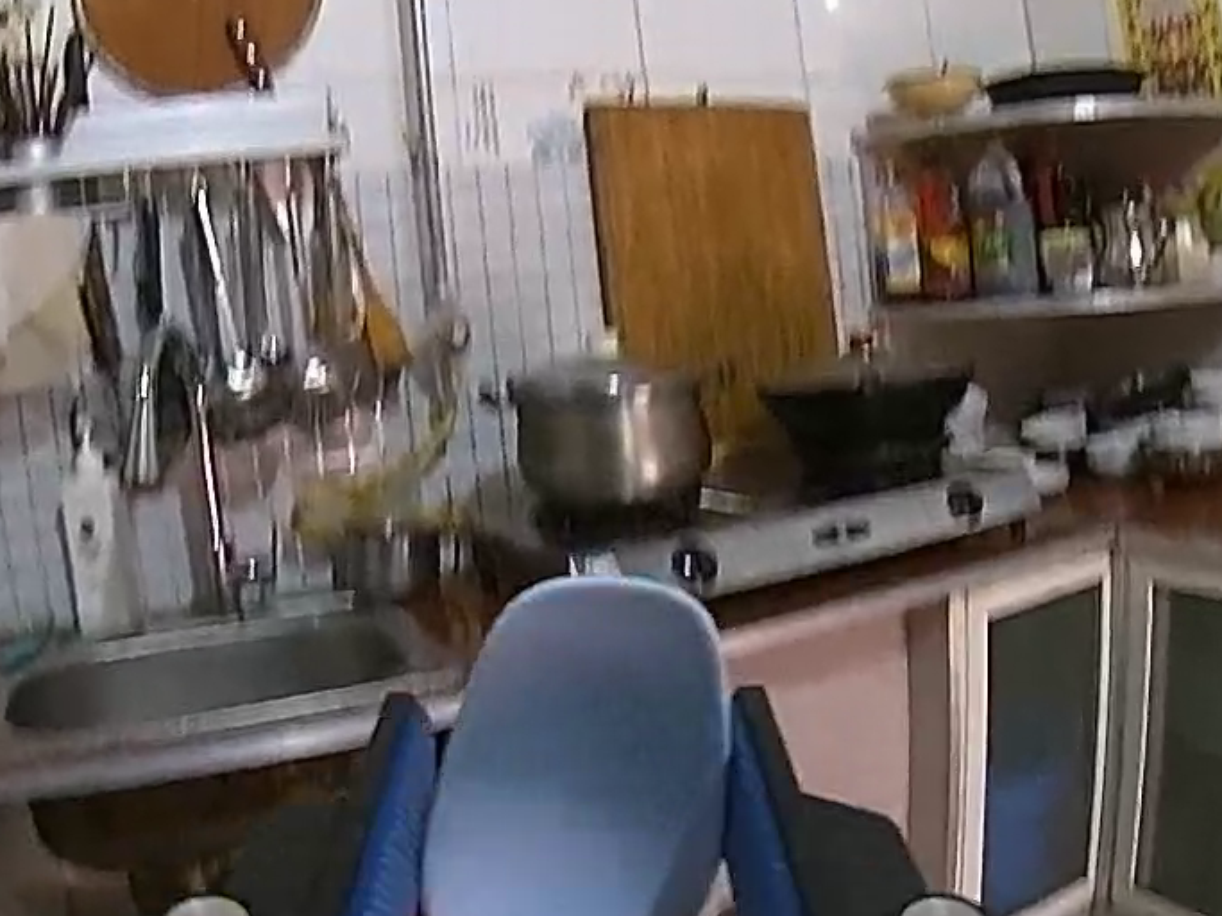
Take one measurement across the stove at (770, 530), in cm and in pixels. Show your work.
Actual size ~ 68.3 cm
Edge pixels: (473, 537), (995, 526)
Apparent size = sqrt((995 - 473)**2 + (537 - 526)**2) = 522 px
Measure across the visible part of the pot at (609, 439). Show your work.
Actual size ~ 23.0 cm
Edge pixels: (517, 446), (705, 420)
Apparent size = sqrt((705 - 517)**2 + (446 - 420)**2) = 190 px
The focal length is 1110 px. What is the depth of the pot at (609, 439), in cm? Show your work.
Depth = focal length * actual size / apparent size = 1110 * 23.0 / 190 = 134.4 cm
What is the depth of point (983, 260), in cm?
181.7
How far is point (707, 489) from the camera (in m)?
1.48
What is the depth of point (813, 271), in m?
1.84
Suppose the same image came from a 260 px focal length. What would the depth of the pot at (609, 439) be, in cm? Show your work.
Depth = focal length * actual size / apparent size = 260 * 23.0 / 190 = 31.5 cm
